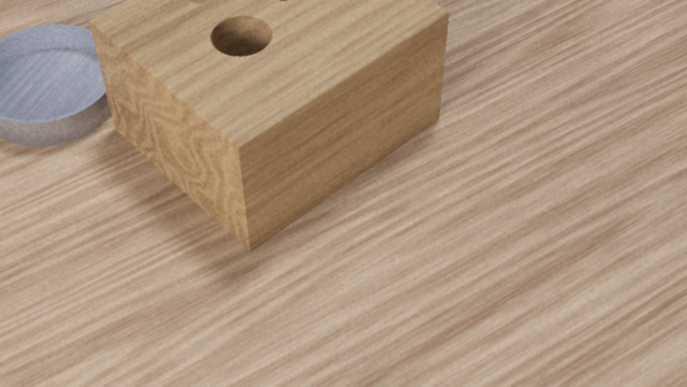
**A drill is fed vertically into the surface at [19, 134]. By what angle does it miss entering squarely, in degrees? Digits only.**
85

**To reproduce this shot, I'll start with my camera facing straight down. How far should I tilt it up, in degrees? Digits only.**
41

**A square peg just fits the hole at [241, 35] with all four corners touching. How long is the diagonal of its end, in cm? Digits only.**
2.0

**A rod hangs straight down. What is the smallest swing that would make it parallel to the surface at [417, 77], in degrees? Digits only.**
0

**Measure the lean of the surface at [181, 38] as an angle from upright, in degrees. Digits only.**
90

